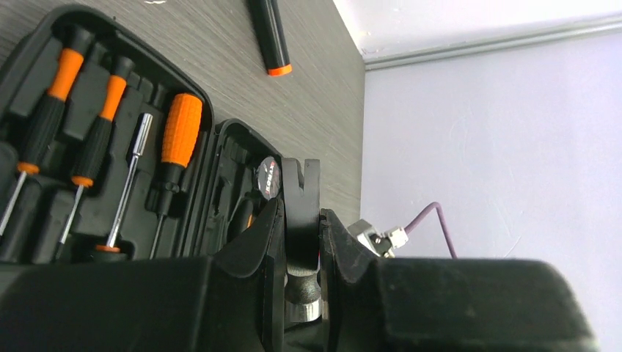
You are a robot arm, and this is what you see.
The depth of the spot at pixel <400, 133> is 35.1 inches.
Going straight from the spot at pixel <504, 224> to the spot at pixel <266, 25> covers 27.2 inches.
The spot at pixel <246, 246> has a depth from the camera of 3.7 inches.
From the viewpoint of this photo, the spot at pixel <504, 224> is 29.4 inches away.
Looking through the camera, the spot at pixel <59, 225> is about 7.3 inches away.
